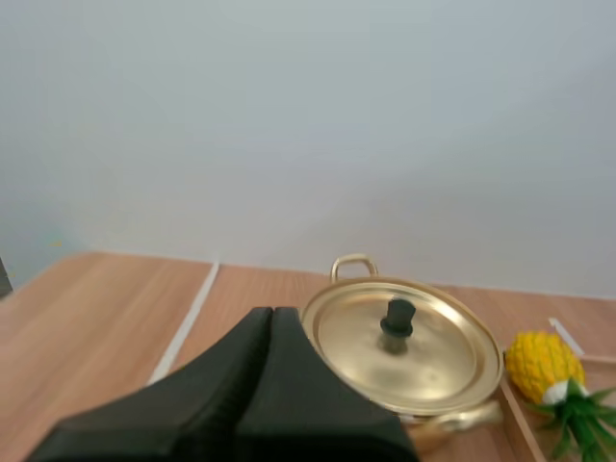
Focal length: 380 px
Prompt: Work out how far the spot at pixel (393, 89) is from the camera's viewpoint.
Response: 16.8 in.

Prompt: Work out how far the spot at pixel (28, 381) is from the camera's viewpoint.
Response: 13.3 in.

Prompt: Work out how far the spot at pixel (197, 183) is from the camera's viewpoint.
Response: 19.3 in.

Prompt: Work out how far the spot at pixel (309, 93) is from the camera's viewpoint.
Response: 17.1 in.

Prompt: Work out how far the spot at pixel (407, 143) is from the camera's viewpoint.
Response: 17.8 in.

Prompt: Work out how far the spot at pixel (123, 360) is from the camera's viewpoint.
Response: 14.5 in.

